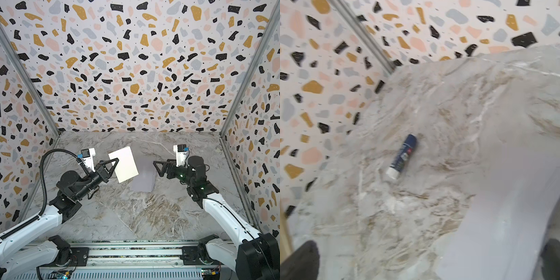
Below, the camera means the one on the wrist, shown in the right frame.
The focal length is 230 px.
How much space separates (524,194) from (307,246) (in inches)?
11.98

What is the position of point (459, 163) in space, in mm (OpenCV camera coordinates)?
(75, 39, 427)

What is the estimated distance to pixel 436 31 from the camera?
0.637 m

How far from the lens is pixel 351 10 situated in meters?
0.765

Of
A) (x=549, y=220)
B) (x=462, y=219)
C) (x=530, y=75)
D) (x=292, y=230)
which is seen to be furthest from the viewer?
(x=292, y=230)

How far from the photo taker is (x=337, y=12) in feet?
2.490

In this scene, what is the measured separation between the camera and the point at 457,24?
1.891 ft

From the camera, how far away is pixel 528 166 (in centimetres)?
34.4

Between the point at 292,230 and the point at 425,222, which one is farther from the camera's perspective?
the point at 292,230

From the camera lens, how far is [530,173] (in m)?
0.338

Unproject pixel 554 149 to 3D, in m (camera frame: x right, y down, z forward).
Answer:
(0.201, 0.013, 0.334)

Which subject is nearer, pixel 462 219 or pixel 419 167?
pixel 462 219

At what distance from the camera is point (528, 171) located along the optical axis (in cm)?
34.0

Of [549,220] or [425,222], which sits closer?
[549,220]

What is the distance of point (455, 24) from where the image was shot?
58.0 cm

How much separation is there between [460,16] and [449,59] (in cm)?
13.0

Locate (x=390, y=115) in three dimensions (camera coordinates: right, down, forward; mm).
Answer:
(-85, -70, 679)

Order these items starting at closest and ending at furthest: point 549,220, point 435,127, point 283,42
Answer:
point 549,220, point 435,127, point 283,42

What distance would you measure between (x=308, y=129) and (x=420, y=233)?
1.778ft

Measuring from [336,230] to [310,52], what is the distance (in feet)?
1.693

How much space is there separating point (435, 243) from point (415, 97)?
39.2 centimetres

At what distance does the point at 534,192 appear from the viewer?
0.320 m

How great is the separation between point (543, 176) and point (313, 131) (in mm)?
693
